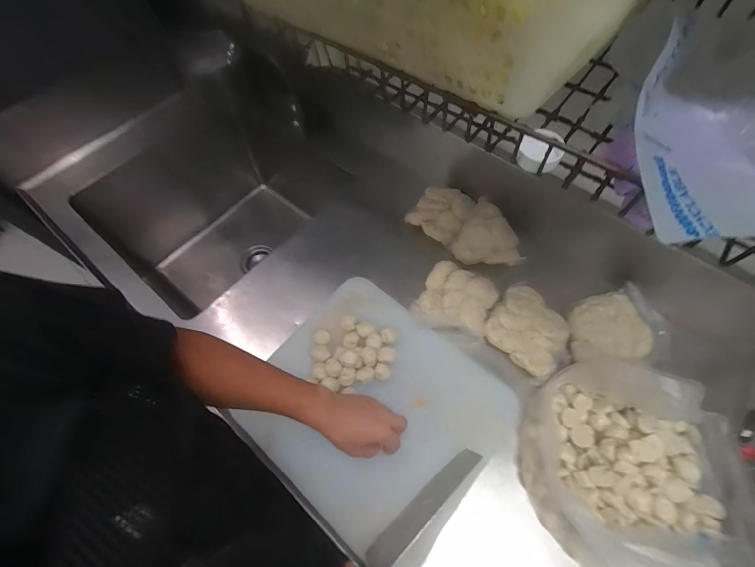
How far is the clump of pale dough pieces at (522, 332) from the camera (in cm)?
63.9
